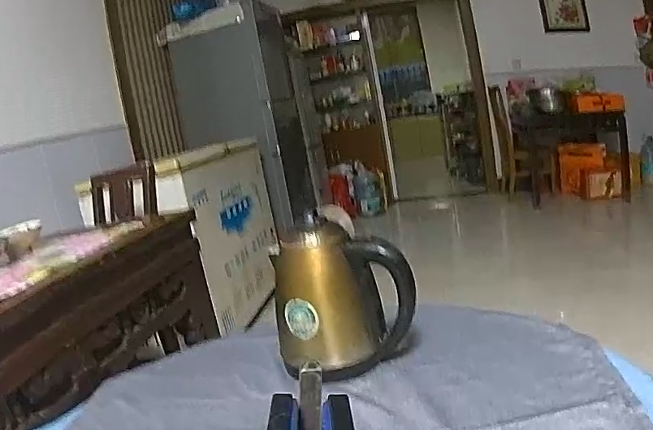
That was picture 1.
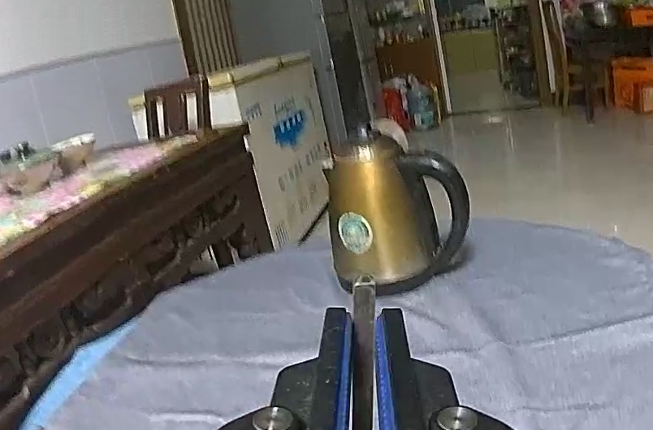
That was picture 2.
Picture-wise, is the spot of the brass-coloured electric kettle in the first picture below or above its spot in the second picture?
Below
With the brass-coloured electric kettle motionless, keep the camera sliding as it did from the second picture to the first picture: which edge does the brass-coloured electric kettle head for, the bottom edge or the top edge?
The bottom edge
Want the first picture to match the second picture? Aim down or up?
Down
